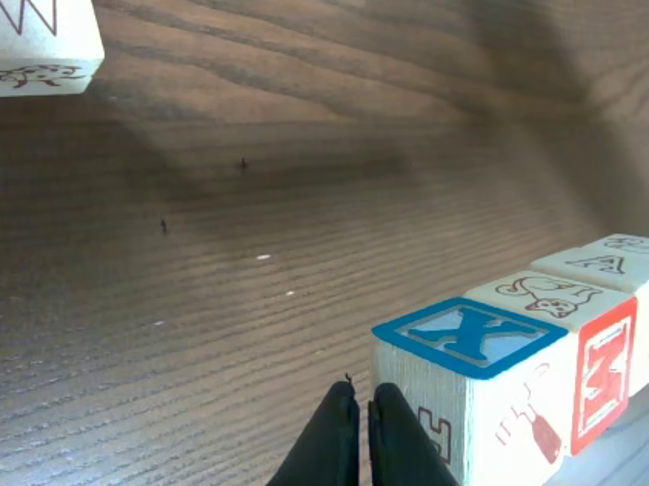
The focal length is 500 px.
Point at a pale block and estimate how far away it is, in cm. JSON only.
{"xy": [474, 359], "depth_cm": 8.9}
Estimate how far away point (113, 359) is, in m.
0.15
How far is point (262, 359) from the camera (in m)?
0.18
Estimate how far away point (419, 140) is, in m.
0.25
